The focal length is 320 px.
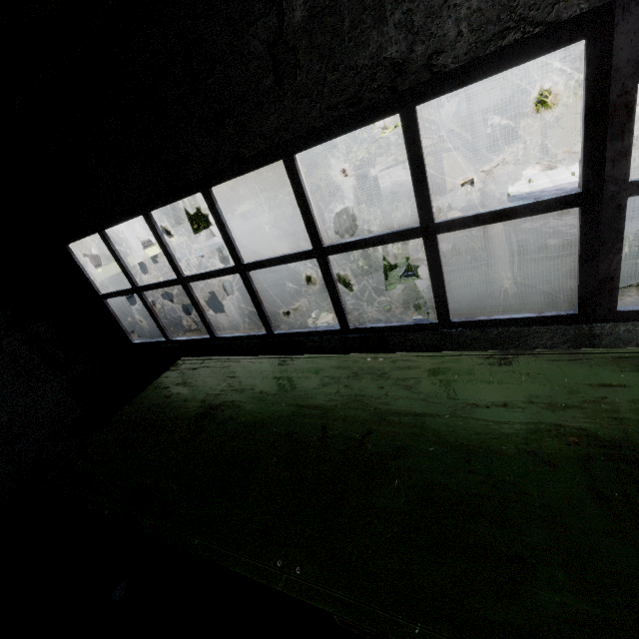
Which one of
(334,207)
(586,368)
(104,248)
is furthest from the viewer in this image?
(104,248)

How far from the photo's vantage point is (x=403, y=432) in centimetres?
226

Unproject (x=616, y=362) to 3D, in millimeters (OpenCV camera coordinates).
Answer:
(2039, 298, 2193)

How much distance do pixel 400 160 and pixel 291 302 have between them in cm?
722

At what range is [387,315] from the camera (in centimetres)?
1008

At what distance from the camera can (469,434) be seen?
2.08 m

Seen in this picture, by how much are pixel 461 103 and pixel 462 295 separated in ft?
55.1

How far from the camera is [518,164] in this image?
69.7 ft

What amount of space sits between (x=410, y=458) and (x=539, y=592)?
837mm

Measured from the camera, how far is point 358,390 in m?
2.80

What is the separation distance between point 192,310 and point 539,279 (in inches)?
453

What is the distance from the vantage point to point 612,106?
7.72ft

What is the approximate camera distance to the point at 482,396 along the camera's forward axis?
2.31 metres

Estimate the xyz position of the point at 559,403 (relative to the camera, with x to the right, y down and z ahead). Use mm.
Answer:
(1552, 545, 2064)

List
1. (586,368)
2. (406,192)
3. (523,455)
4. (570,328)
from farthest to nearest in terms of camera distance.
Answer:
(406,192) > (570,328) > (586,368) > (523,455)

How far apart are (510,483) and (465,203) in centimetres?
2007

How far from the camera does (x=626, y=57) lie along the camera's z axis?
221 centimetres

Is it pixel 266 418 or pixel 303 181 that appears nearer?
pixel 266 418

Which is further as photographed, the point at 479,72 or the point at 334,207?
the point at 334,207

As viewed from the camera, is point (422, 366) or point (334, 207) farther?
point (334, 207)

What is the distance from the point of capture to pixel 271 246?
1341 cm

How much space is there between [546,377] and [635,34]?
7.80 feet

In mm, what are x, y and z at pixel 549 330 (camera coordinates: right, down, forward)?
(2407, 120, 3342)
